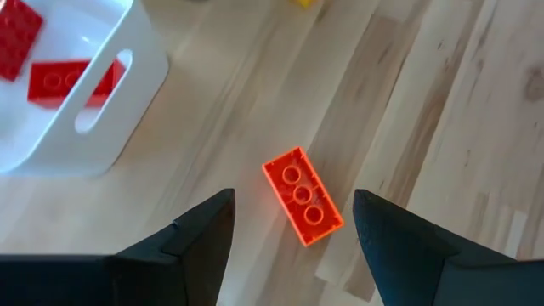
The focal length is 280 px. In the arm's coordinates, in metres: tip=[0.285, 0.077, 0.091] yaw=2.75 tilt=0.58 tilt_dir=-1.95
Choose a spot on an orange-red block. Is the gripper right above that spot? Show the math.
Orange-red block: at (303, 195)
Where the gripper would land: (290, 210)
Gap right in the image ≈ 0.010 m
Gap up in the image ≈ 0.011 m
Image right, in the arm's axes = (cos(yaw), sin(yaw)) = (cos(2.75), sin(2.75)) = (-0.924, 0.382)
Image up, in the arm's axes = (-sin(yaw), cos(yaw)) = (-0.382, -0.924)
Move = gap right × image right + gap up × image up = 0.010 × (-0.924, 0.382) + 0.011 × (-0.382, -0.924) = (-0.013, -0.006) m
Target = tip + move = (0.285, 0.077) + (-0.013, -0.006) = (0.272, 0.071) m
Length of the move = √((-0.013)² + (-0.006)²) = 0.014 m
Lined up (within 0.02 m)? 0.014 < 0.02, so yes
